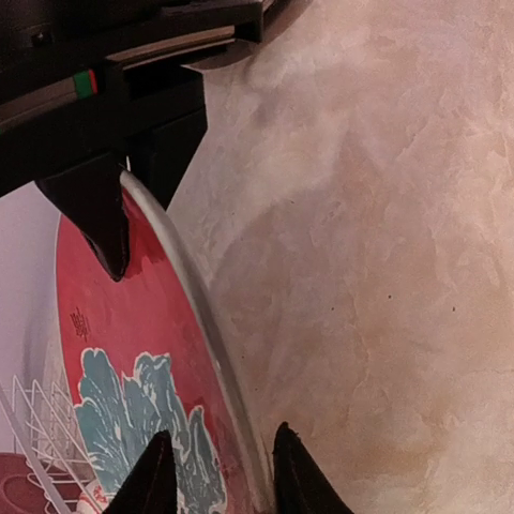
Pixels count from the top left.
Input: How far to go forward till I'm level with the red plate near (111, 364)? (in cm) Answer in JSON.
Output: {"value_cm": 6.7}
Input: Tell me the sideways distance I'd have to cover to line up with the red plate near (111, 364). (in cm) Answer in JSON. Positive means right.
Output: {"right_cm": -5.1}
